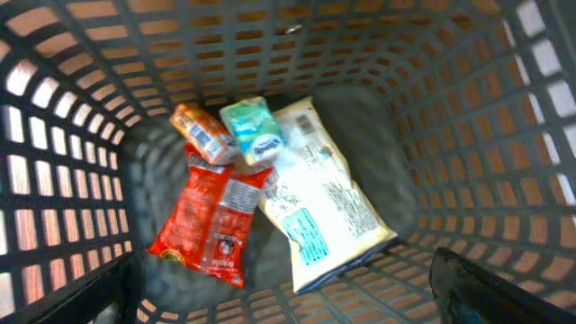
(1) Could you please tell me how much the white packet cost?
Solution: I'm sorry, but the price of the white packet can't be told from this photo.
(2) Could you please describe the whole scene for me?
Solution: The camera looks down into a plastic basket with rows of slots in its sides. A few packets in red, orange, teal and white lie together on its dark bottom. Dark parts that look like gripper fingers show at the lower corners.
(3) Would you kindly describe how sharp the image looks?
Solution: The image is rather soft and low in detail, so any print on the packets is hard to read.
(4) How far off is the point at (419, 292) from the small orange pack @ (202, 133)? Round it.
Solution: 0.26 m
